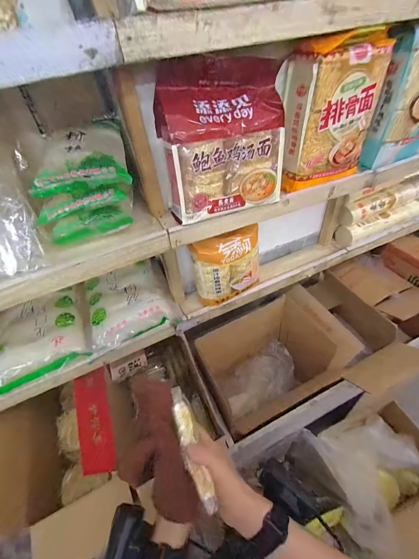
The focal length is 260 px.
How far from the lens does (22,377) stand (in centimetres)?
54.6

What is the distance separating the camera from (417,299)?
82.7 cm

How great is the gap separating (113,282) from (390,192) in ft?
2.87

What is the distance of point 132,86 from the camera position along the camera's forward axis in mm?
401

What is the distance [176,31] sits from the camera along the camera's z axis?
0.33 m

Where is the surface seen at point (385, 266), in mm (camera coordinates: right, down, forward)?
(631, -46, 936)

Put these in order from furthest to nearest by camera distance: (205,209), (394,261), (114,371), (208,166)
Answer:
(394,261), (114,371), (205,209), (208,166)

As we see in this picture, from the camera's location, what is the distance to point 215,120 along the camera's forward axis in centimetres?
42.1

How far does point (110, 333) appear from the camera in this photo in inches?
24.13

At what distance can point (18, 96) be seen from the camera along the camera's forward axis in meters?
0.49

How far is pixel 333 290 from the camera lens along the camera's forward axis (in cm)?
92.0

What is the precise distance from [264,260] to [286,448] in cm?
58.8

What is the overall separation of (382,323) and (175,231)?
66.5cm

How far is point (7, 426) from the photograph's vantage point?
655 mm

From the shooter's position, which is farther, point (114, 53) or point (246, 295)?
point (246, 295)

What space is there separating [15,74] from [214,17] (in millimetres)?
248

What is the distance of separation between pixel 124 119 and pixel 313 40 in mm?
323

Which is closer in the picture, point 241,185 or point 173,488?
point 173,488

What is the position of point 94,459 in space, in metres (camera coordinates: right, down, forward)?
(-0.243, 0.380, 0.551)

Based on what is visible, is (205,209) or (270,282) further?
(270,282)

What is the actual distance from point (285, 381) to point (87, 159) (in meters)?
0.76

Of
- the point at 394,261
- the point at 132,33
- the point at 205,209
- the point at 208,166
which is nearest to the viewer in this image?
the point at 132,33

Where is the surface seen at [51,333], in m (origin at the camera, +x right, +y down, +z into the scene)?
(-0.367, 0.126, 0.606)
